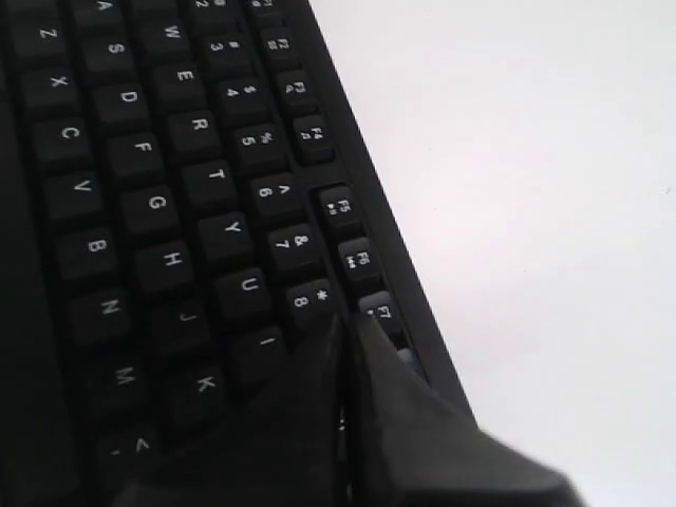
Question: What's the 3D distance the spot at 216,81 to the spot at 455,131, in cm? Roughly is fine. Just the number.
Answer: 11

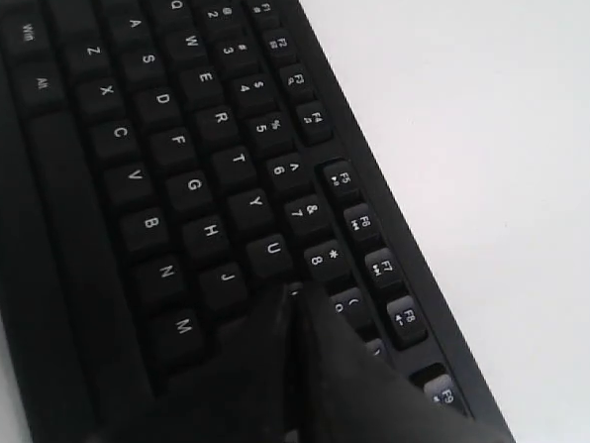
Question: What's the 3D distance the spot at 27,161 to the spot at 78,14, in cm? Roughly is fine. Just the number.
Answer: 7

